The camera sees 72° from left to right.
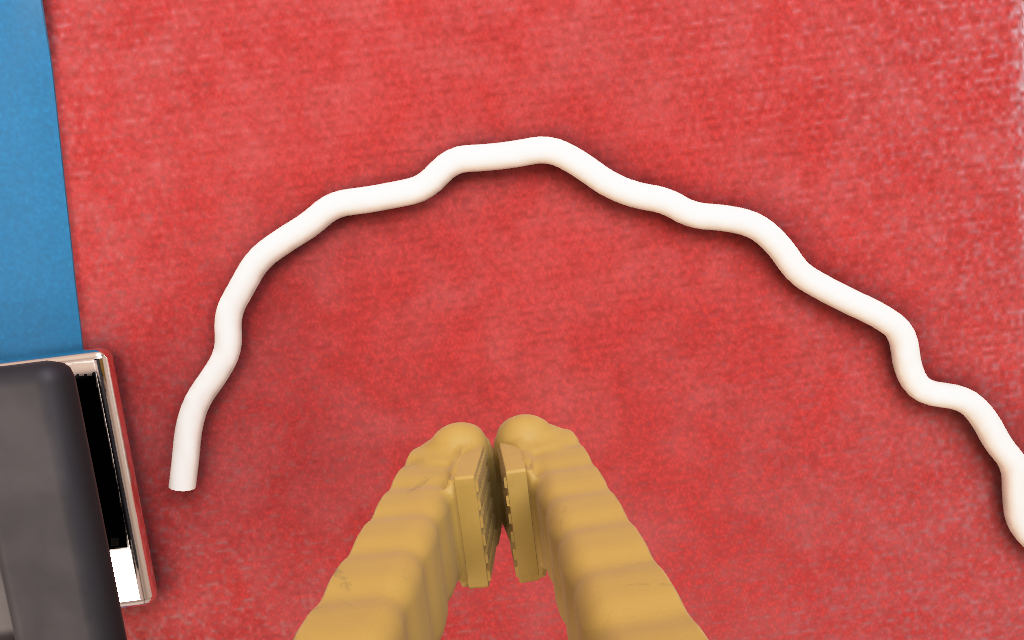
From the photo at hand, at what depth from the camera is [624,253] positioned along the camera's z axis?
17.59 inches

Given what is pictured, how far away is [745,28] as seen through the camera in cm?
43.2

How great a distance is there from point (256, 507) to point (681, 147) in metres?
0.359

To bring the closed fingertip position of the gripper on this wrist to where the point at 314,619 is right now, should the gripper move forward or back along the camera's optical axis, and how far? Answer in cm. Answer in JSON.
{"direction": "back", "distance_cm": 10.0}

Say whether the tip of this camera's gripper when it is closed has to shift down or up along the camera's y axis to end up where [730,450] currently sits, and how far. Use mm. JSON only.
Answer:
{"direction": "down", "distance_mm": 32}

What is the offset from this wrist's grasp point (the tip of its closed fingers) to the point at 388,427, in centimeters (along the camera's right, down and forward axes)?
(-7.6, 1.7, 23.0)

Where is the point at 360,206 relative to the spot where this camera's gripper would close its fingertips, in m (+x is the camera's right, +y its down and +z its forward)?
(-0.087, -0.122, 0.198)

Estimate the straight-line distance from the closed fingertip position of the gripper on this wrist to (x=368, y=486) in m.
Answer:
0.257

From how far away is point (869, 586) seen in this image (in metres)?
0.475

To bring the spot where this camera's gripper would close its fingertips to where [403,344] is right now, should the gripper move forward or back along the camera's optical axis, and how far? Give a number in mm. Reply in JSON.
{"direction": "forward", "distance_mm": 224}

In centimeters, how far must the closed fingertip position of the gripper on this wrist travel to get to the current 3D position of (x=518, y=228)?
24.3

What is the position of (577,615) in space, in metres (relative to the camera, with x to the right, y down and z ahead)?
(0.012, 0.053, 0.126)

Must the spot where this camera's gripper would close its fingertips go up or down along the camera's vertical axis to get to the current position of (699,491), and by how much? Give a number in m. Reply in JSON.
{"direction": "down", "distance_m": 0.060}

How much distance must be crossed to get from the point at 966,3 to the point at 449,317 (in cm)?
37.4

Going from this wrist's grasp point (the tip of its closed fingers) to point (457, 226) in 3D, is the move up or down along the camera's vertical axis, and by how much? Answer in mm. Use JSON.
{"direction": "up", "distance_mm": 112}

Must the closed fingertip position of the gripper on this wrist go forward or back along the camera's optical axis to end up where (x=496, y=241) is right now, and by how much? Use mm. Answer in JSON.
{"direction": "forward", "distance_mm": 217}

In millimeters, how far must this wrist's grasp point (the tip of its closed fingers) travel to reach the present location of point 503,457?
29

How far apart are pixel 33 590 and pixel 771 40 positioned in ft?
1.658

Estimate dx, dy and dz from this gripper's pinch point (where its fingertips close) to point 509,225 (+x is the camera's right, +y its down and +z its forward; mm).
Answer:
(3, -113, 216)

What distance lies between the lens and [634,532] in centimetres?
14.7
